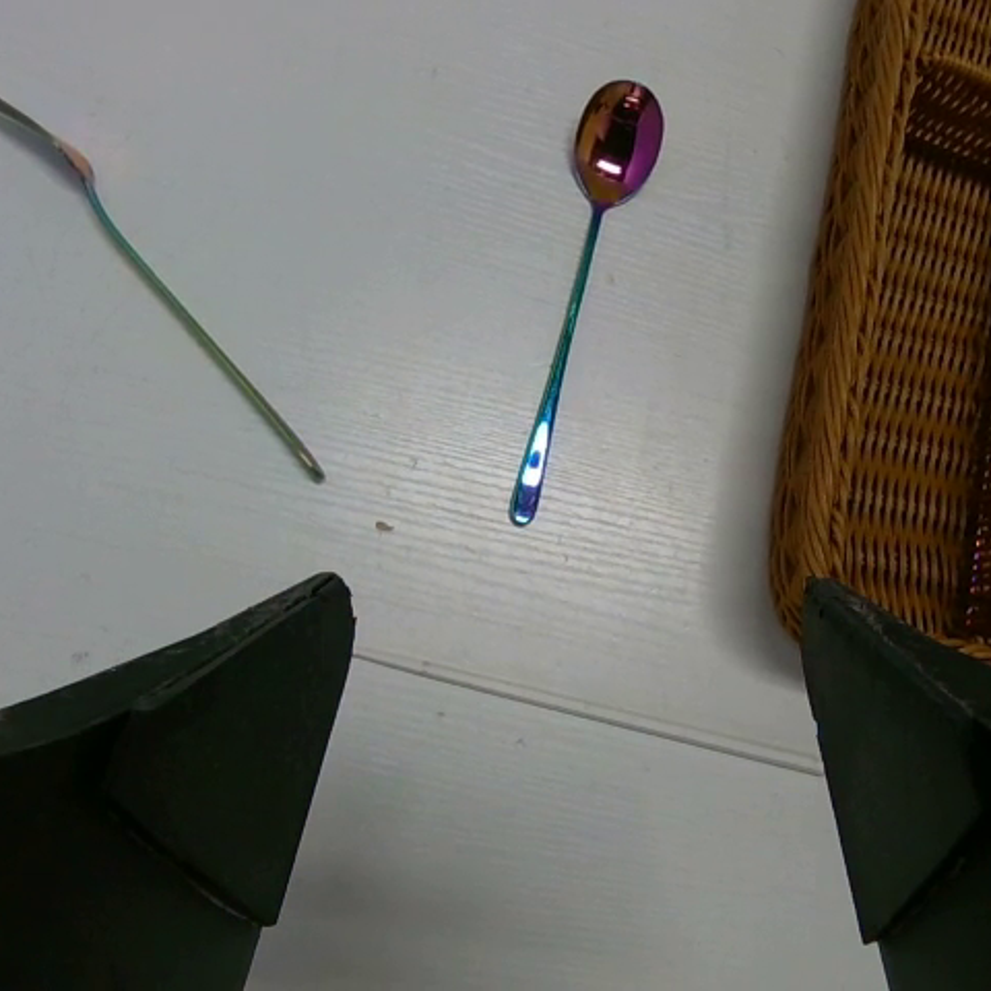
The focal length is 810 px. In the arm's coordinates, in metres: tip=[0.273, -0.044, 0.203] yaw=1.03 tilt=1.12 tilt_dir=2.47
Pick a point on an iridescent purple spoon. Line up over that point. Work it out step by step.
Iridescent purple spoon: pixel (620, 133)
Going straight down, the gripper lands at: (468, 641)
Error right in the image: about 0.056 m
Error up in the image: about 0.229 m
Image right, in the arm's axes = (cos(yaw), sin(yaw)) = (cos(1.03), sin(1.03)) = (0.515, 0.857)
Image up, in the arm's axes = (-sin(yaw), cos(yaw)) = (-0.857, 0.515)
Move = error right * image right + error up * image up = 0.056 * (0.515, 0.857) + 0.229 * (-0.857, 0.515) = (-0.167, 0.166) m
Target = tip + move = (0.273, -0.044) + (-0.167, 0.166) = (0.106, 0.122) m
Distance to move = sqrt((-0.167)^2 + 0.166^2) = 0.235 m
Lined up before moving (within 0.02 m)? 0.235 >= 0.02, so no
